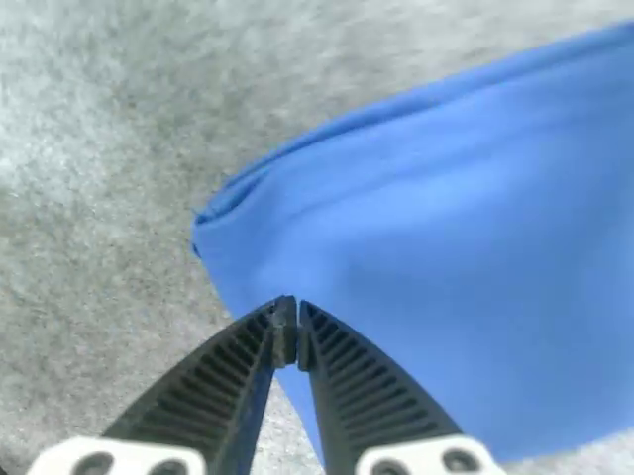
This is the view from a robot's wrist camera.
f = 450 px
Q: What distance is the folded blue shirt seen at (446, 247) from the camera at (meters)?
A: about 0.171 m
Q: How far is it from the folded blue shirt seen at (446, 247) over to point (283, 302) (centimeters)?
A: about 7.1 cm
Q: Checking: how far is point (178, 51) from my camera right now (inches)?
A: about 5.8 in
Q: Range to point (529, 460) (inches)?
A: about 9.2 in
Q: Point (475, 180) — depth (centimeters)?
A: about 15.6 cm
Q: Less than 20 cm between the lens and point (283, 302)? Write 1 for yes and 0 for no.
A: 1
